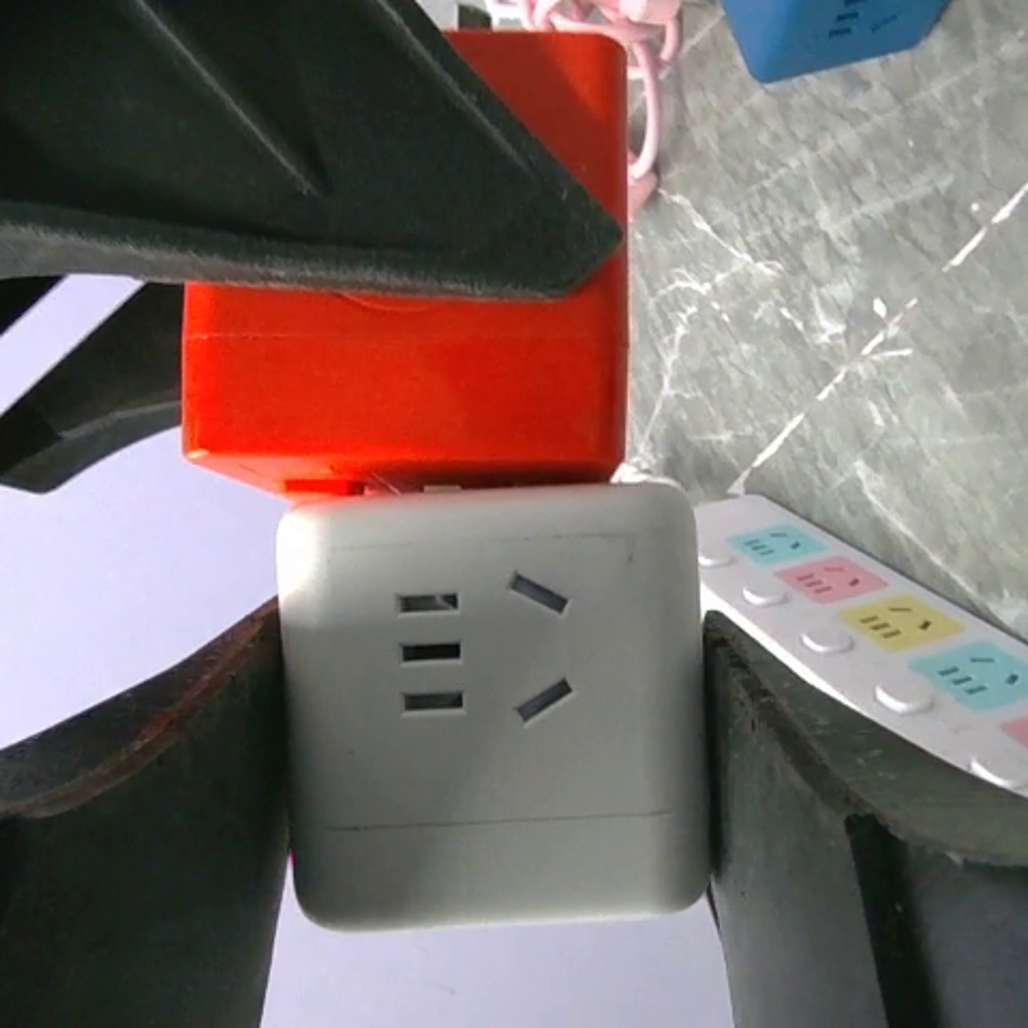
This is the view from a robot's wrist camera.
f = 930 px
The answer for where the red cube adapter at (354, 390) is vertically in the image relative to the white cube adapter at (493, 643) is up.
To sit at the horizontal centre of the frame, the red cube adapter at (354, 390) should move right.
